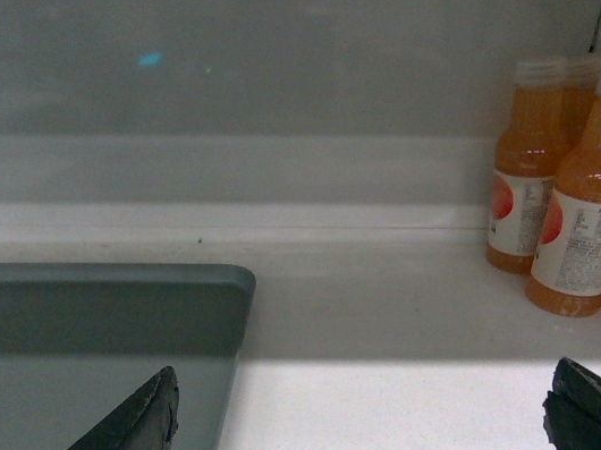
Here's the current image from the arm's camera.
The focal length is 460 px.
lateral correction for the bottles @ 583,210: right
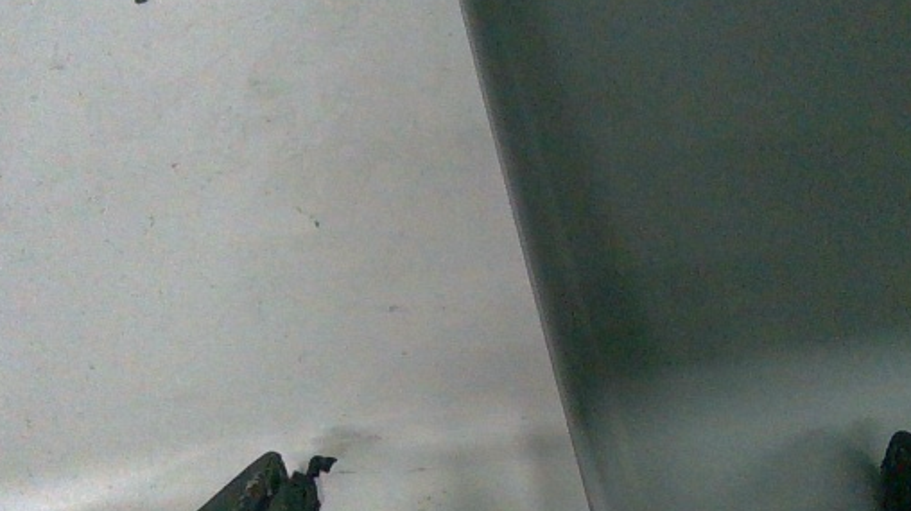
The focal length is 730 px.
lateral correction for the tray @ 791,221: right
